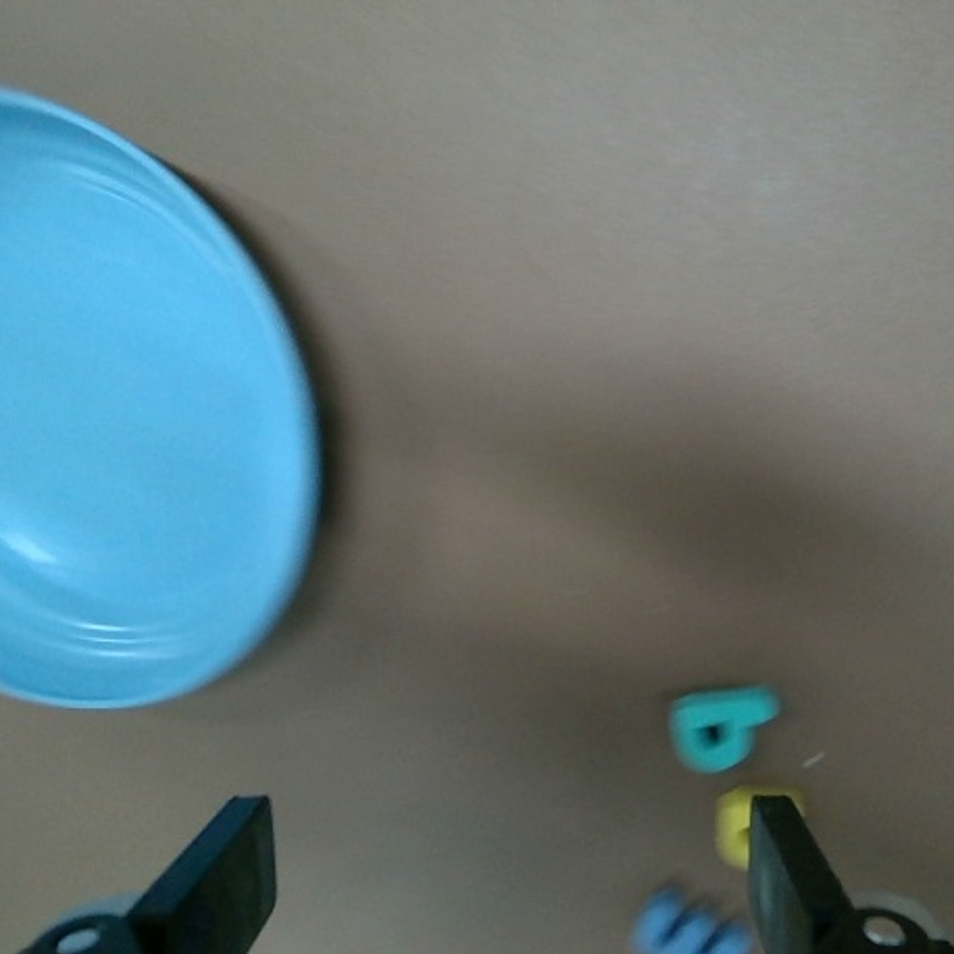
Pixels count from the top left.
Q: Distance, please: fingertips to the blue plate seen at x=107, y=436. Use centimeters. A rough figure will do.
A: 20
